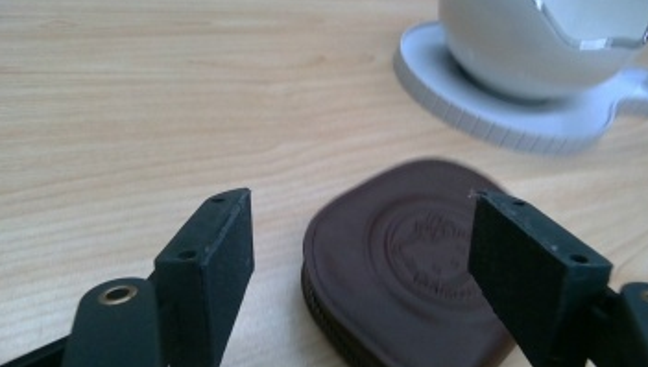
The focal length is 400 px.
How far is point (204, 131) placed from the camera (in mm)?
226

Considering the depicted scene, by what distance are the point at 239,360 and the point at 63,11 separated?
0.943 ft

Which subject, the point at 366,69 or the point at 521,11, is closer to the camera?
the point at 521,11

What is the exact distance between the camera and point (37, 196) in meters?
0.177

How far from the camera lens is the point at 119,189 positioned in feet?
0.616

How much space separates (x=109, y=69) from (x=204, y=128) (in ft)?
0.268

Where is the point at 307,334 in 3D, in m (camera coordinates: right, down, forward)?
(-0.006, 0.059, 0.154)

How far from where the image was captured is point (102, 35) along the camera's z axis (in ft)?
0.915

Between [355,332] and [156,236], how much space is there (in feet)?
0.316

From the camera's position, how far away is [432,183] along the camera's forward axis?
185 millimetres

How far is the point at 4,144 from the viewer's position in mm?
195

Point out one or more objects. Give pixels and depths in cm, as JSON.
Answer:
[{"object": "white stand", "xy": [525, 126], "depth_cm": 26.1}]

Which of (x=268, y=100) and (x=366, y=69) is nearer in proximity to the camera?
(x=268, y=100)

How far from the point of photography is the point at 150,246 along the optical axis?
0.169 meters

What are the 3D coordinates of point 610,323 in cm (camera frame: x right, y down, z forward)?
(4.7, 2.3, 6.5)

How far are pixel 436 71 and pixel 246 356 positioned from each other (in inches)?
9.30

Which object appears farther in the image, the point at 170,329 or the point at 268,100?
the point at 268,100

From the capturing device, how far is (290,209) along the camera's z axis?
19.7 centimetres
